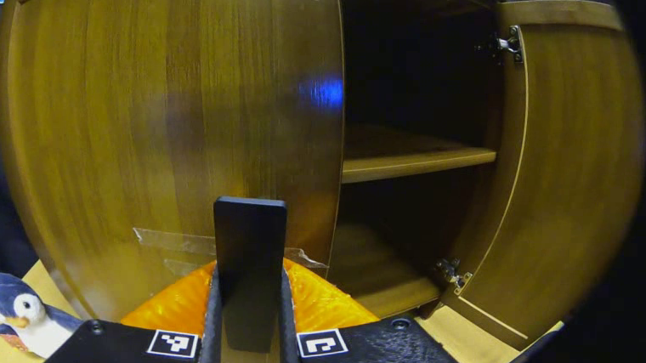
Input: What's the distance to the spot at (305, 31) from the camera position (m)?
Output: Roughly 0.111 m.
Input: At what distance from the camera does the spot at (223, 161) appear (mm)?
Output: Estimated at 130 mm.
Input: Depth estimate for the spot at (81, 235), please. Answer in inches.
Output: Close to 5.7 in.
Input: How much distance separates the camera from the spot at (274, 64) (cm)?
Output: Approximately 11.5 cm.
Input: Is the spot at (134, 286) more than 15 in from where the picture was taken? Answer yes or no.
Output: No
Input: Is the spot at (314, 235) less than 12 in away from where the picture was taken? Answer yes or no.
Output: Yes
